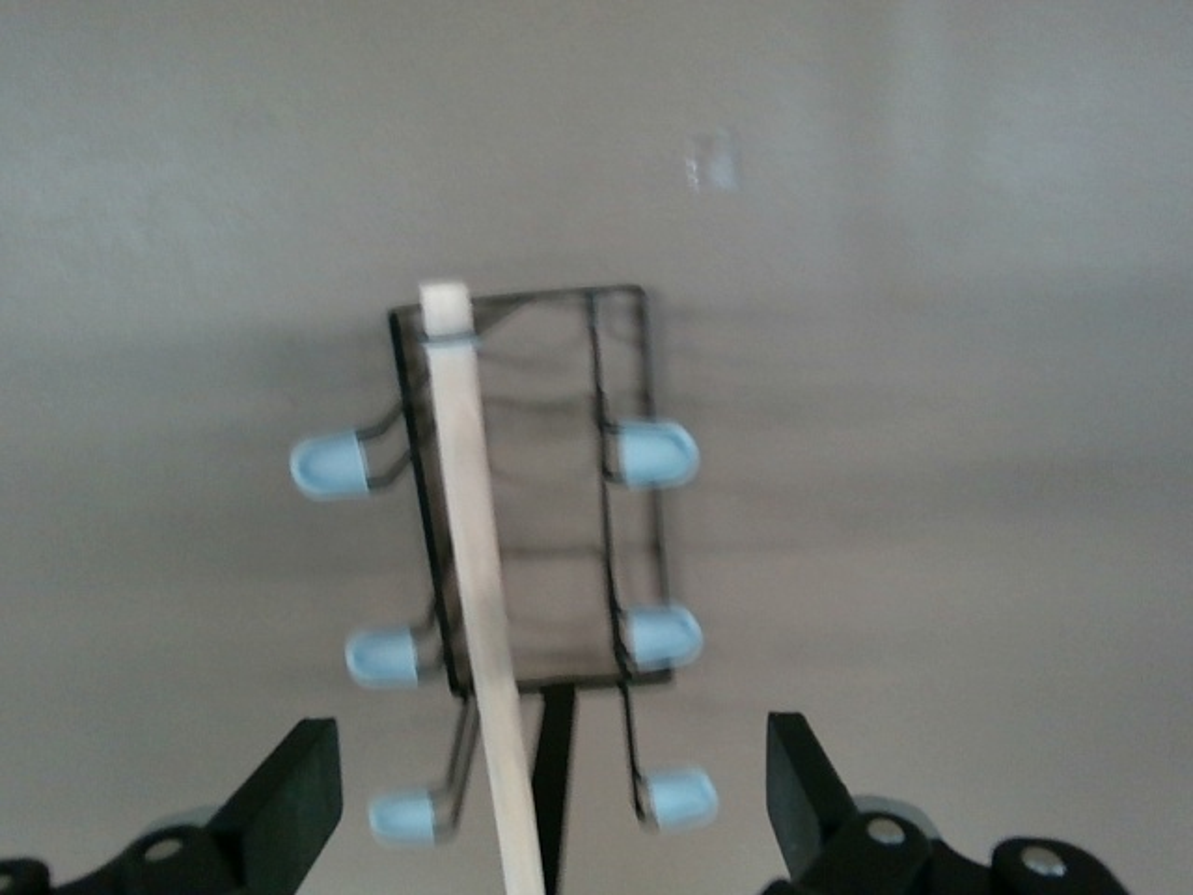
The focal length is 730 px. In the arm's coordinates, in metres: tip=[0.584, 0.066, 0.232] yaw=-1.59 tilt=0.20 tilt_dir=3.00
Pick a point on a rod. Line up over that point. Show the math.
Rod: pixel (479, 597)
Spot straight below the gripper: (593, 446)
Gap right in the picture: about -0.027 m
Gap up in the picture: about 0.003 m
Picture right, in the arm's axes = (cos(yaw), sin(yaw)) = (cos(-1.59), sin(-1.59)) = (-0.019, -1.000)
Picture up, in the arm's axes = (-sin(yaw), cos(yaw)) = (1.000, -0.019)
Move = gap right * picture right + gap up * picture up = -0.027 * (-0.019, -1.000) + 0.003 * (1.000, -0.019) = (0.004, 0.027) m
Target = tip + move = (0.584, 0.066) + (0.004, 0.027) = (0.588, 0.093) m
Length of the move = sqrt(0.004^2 + 0.027^2) = 0.027 m
Lined up already (within 0.02 m)? 0.027 >= 0.02, so no
